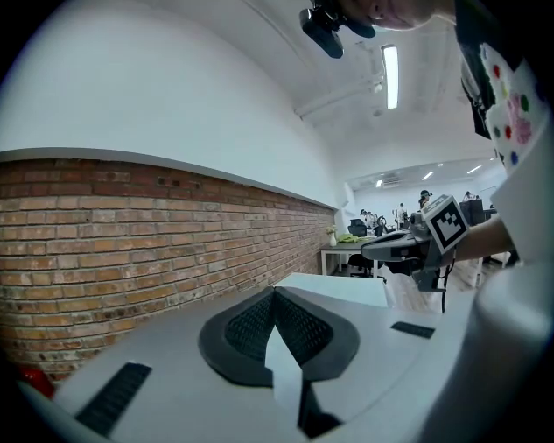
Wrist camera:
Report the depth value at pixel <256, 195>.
40.6 inches
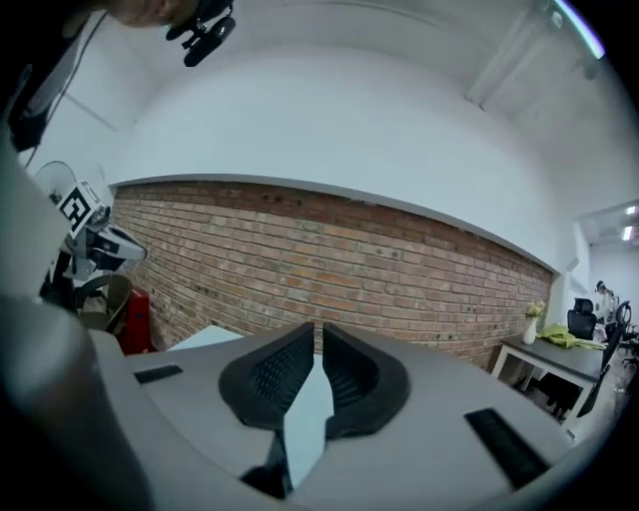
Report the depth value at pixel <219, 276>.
29.4 inches
